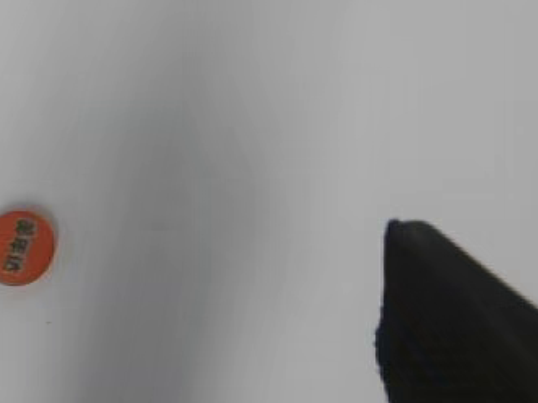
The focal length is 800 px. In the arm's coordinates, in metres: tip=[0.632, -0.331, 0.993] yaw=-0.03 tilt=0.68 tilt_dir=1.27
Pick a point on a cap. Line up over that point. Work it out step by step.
Cap: pixel (18, 244)
Where the gripper would land: (60, 299)
Offset right in the picture ≈ -0.018 m
Offset up in the picture ≈ 0.019 m
Picture right, in the arm's axes = (cos(yaw), sin(yaw)) = (cos(-0.03), sin(-0.03)) = (1.000, -0.030)
Picture up, in the arm's axes = (-sin(yaw), cos(yaw)) = (0.030, 1.000)
Move = offset right × picture right + offset up × picture up = -0.018 × (1.000, -0.030) + 0.019 × (0.030, 1.000) = (-0.017, 0.020) m
Target = tip + move = (0.632, -0.331) + (-0.017, 0.020) = (0.615, -0.311) m
Distance to move = √((-0.017)² + 0.020²) = 0.026 m
Lined up before the move (within 0.02 m)? 0.026 ≥ 0.02, so no
